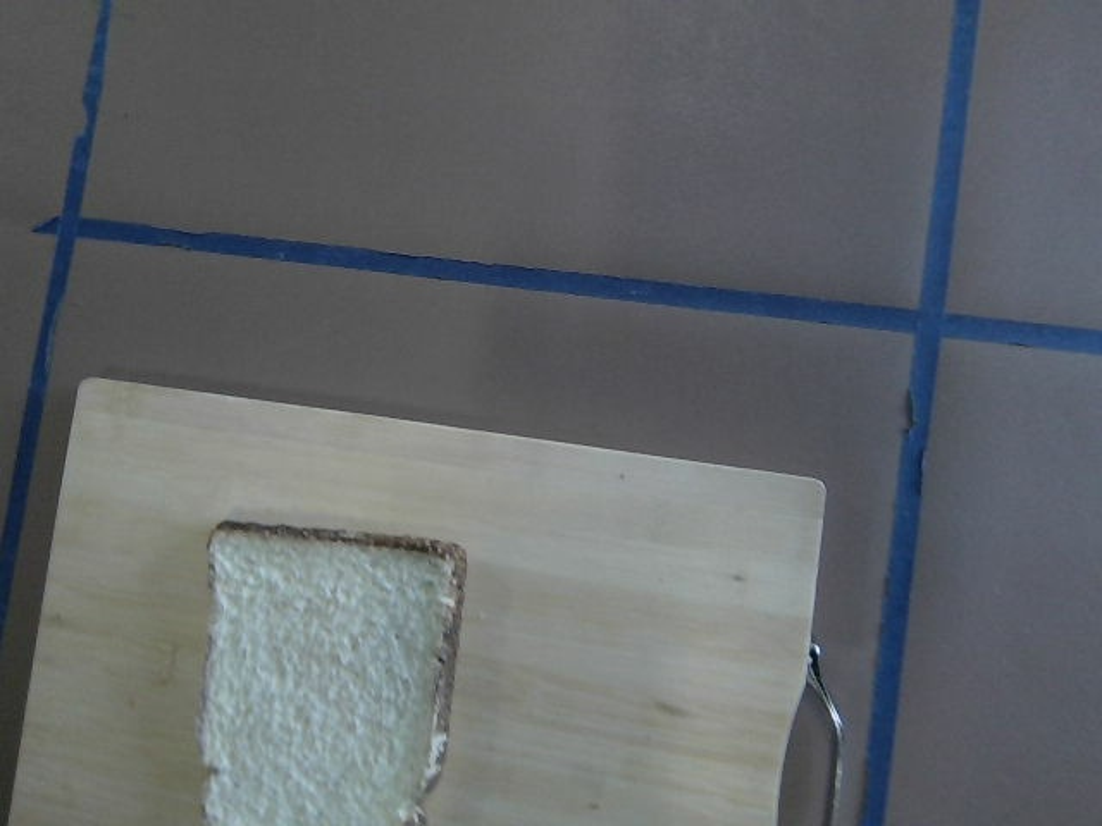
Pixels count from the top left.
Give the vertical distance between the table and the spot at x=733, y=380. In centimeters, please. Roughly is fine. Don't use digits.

Zero centimetres.

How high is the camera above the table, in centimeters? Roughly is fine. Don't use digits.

Thirty-five centimetres.

